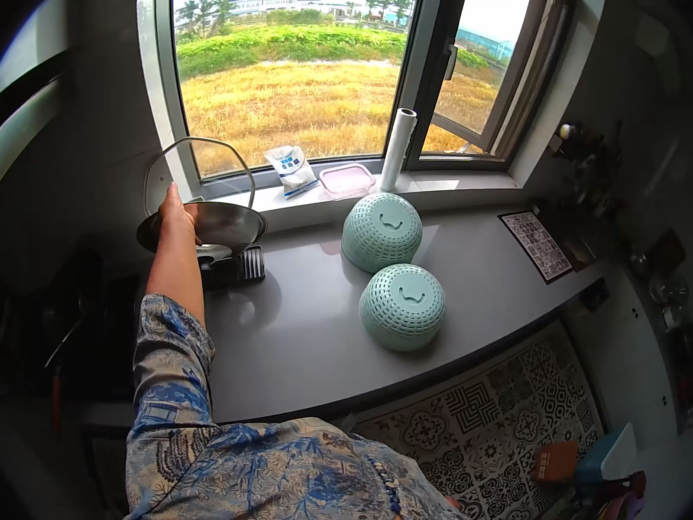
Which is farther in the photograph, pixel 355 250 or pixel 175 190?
pixel 355 250

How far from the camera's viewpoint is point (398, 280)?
68.6 cm

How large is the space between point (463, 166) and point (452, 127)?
228 mm

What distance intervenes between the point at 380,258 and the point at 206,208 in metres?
0.481

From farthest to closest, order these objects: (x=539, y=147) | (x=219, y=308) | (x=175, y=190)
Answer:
(x=539, y=147) → (x=219, y=308) → (x=175, y=190)

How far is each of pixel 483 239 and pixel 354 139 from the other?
2704mm

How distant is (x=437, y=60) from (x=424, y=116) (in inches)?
8.47

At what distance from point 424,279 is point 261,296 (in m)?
0.499

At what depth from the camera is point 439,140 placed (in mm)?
3993

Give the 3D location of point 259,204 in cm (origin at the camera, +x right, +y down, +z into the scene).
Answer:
(-26.7, -17.1, 77.5)

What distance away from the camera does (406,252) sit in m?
0.754

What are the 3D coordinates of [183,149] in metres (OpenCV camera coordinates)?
(-0.486, -0.331, 0.638)

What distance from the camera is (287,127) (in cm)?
409.6

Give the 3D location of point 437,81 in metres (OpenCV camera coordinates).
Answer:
(0.284, -0.574, 0.679)

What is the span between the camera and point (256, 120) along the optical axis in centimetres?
411.6

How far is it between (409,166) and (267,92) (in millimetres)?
5887

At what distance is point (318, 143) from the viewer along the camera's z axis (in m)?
3.465

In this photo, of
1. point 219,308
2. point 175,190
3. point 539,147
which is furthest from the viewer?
point 539,147

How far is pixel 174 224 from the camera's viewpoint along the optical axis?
35.3 centimetres

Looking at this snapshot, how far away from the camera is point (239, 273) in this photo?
76.6 cm

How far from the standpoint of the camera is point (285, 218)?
87.6 centimetres

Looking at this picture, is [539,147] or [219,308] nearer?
[219,308]
